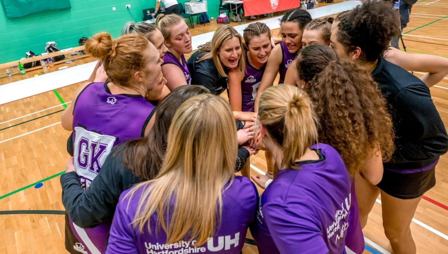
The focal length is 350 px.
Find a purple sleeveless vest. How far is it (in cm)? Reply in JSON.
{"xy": [250, 86], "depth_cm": 239.0}
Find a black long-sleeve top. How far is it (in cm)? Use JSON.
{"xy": [106, 190], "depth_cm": 119.1}
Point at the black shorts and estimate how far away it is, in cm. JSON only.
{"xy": [407, 183], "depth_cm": 159.6}
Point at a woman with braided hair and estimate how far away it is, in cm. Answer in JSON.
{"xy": [284, 48], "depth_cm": 228.6}
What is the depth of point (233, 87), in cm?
221.6
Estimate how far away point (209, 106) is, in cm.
110.2
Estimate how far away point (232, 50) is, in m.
2.161
